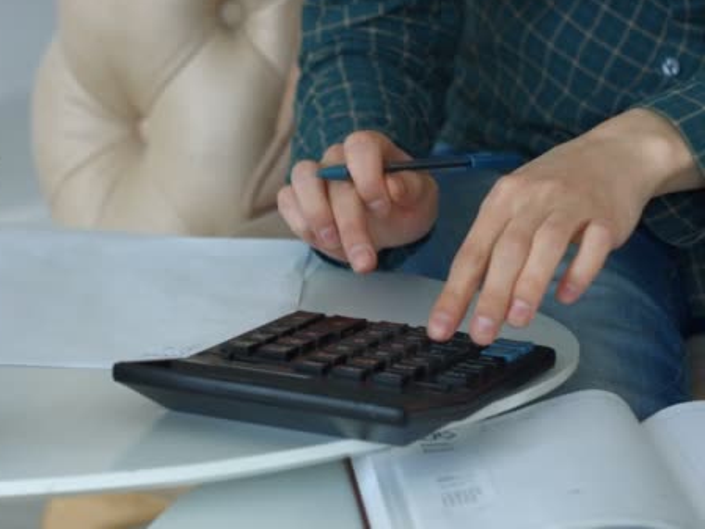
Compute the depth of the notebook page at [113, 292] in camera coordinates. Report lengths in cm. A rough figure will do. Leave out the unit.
131

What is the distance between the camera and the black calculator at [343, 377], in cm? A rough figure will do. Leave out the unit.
108

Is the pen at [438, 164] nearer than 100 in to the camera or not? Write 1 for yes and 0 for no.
1

